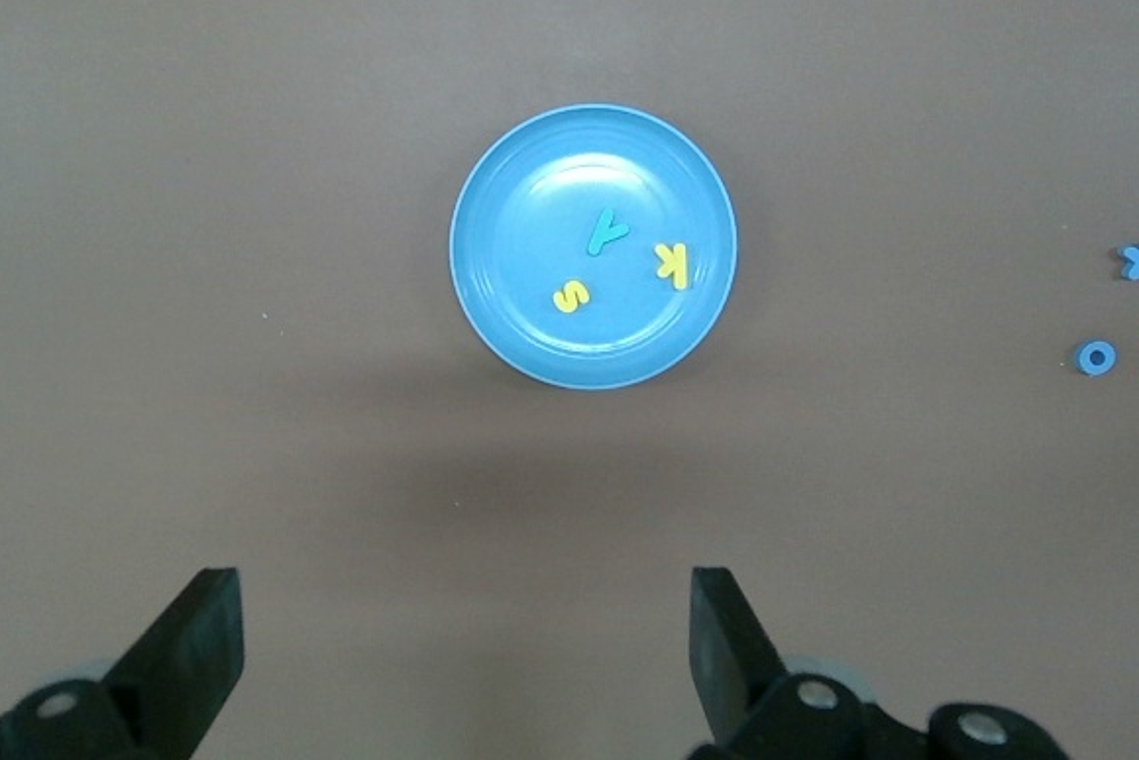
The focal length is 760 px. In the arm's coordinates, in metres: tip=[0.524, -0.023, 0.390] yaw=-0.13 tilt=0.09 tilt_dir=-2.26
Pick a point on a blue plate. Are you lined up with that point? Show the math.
Blue plate: pixel (596, 228)
Spot straight below the gripper: (529, 294)
Offset right in the picture ≈ 0.048 m
Offset up in the picture ≈ 0.046 m
Picture right, in the arm's axes = (cos(yaw), sin(yaw)) = (cos(-0.13), sin(-0.13)) = (0.992, -0.130)
Picture up, in the arm's axes = (-sin(yaw), cos(yaw)) = (0.130, 0.992)
Move = offset right × picture right + offset up × picture up = 0.048 × (0.992, -0.130) + 0.046 × (0.130, 0.992) = (0.054, 0.039) m
New position = tip + move = (0.524, -0.023) + (0.054, 0.039) = (0.578, 0.016) m
Distance to move = √(0.054² + 0.039²) = 0.067 m
Lined up (within 0.02 m)? 0.067 ≥ 0.02, so no
